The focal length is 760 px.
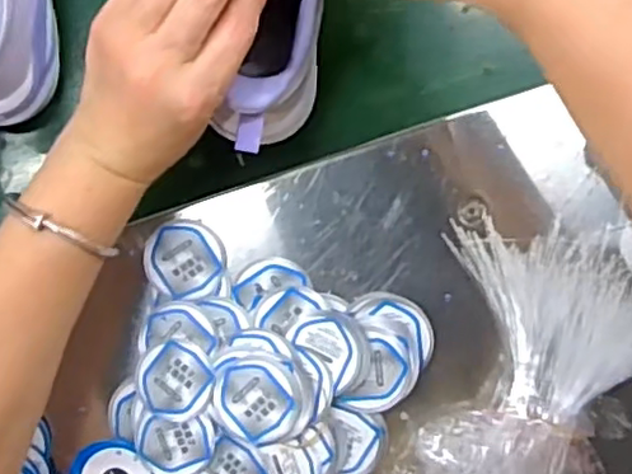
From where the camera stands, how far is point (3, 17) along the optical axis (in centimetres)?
41.2

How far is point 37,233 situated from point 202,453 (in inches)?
6.41

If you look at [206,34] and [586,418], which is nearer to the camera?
[206,34]

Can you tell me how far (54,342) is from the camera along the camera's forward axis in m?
0.38

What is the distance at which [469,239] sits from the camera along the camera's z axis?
0.45 m

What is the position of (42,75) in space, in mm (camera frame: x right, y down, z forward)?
(-168, -99, 460)

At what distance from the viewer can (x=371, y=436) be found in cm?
44.0

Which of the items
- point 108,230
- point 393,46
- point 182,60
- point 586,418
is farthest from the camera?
point 393,46

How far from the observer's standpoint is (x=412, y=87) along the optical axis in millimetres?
489

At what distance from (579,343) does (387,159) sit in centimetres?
15.0

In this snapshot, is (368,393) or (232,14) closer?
(232,14)

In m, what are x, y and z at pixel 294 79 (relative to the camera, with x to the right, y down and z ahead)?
(-0.012, -0.082, 0.408)

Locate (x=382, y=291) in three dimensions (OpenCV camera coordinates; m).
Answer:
(0.038, 0.032, 0.448)

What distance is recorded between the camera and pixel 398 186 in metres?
0.46

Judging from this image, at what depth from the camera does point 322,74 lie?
0.48 metres

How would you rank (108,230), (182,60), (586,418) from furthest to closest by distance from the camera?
(586,418), (108,230), (182,60)

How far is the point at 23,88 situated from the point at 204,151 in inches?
4.52

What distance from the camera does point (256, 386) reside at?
42.8cm

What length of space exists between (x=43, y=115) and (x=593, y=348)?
357 mm

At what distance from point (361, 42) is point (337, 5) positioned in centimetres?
2.6

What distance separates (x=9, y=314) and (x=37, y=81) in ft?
0.55

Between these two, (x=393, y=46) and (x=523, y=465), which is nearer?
(x=523, y=465)

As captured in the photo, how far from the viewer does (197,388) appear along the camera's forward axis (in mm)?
440
